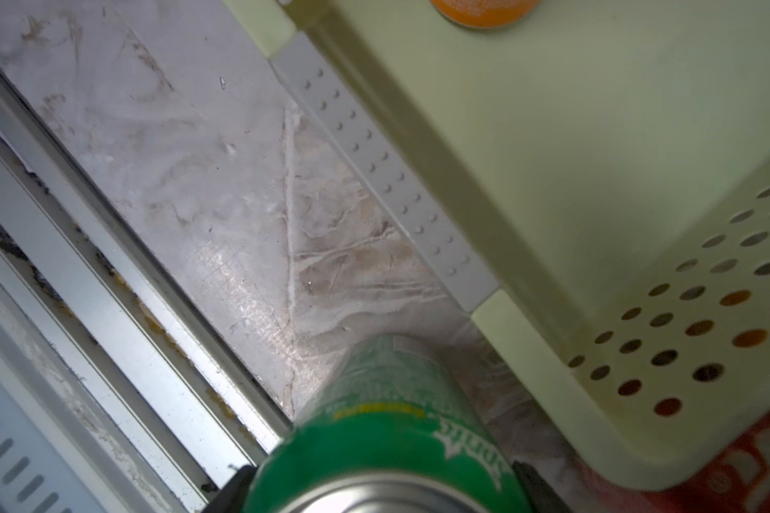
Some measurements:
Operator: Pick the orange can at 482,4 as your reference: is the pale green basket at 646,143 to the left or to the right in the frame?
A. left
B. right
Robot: B
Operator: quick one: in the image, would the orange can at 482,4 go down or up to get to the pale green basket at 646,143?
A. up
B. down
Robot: B
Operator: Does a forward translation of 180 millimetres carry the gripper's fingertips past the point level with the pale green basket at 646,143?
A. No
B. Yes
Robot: B
